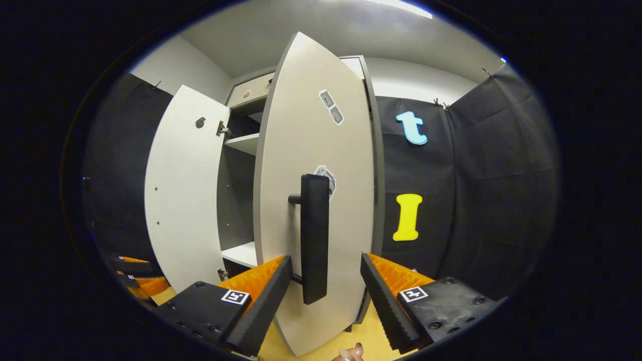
depth of pixel column 394, row 140 - 35 inches
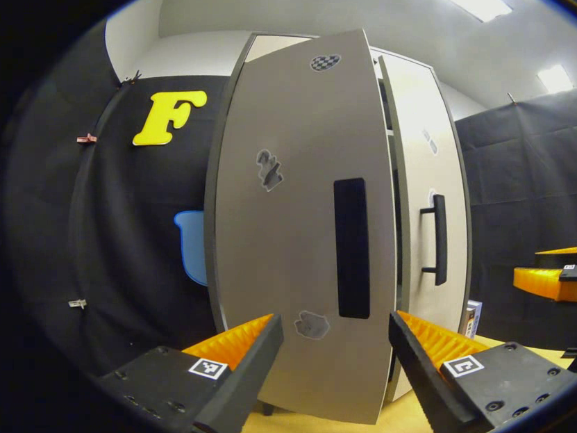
depth of pixel column 212, row 67 - 38 inches
